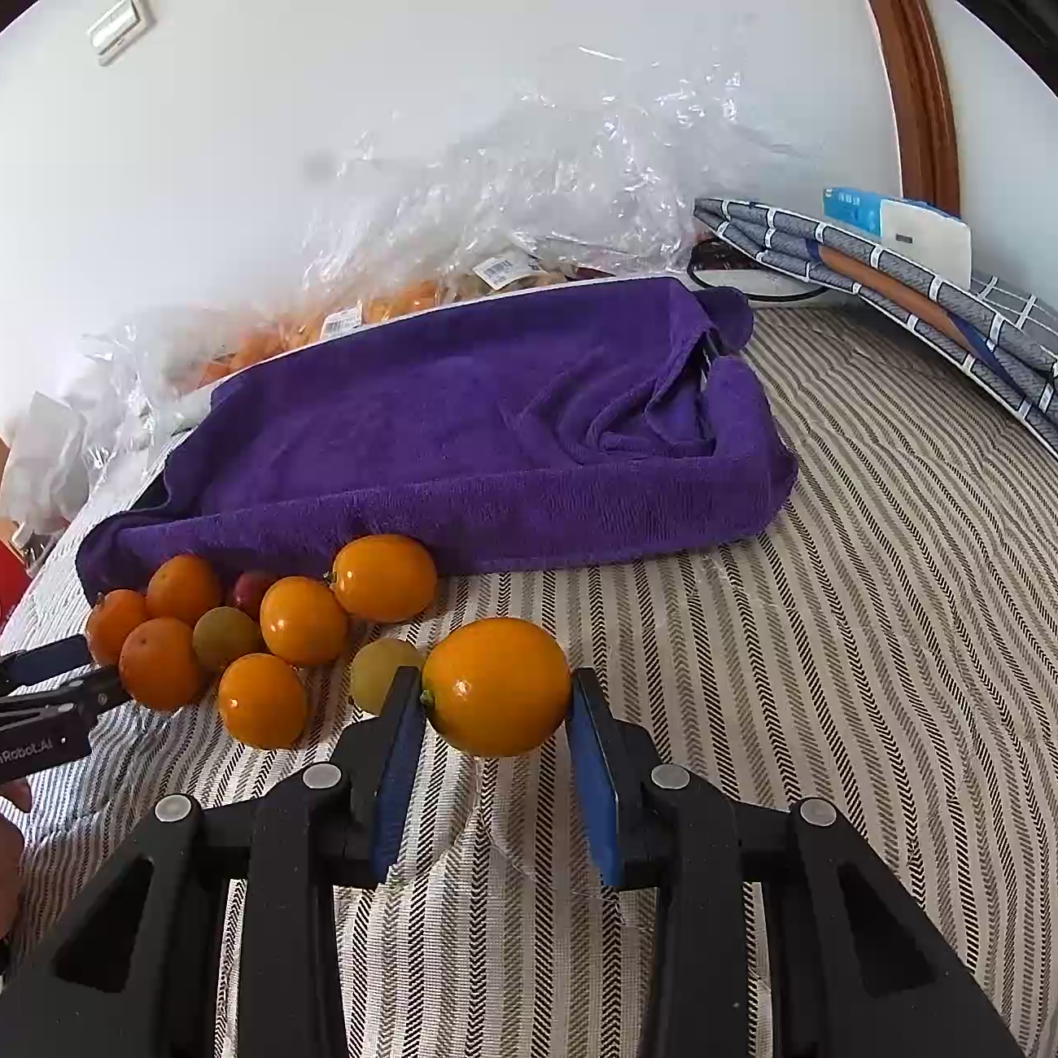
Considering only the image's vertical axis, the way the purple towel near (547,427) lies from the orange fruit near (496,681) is up.
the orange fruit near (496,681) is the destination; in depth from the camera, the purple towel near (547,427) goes closer
